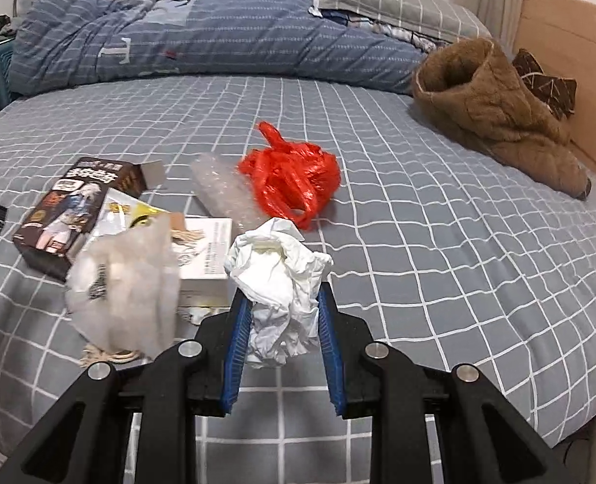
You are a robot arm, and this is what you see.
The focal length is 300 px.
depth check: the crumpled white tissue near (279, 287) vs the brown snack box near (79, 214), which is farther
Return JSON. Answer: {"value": "brown snack box"}
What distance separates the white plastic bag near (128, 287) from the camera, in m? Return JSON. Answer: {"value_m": 0.183}
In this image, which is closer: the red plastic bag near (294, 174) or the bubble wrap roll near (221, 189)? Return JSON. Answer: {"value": "red plastic bag"}
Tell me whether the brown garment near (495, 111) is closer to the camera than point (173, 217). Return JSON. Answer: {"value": false}
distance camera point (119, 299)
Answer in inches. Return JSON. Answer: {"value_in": 7.1}
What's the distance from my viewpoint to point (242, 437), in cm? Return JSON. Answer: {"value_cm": 16.3}
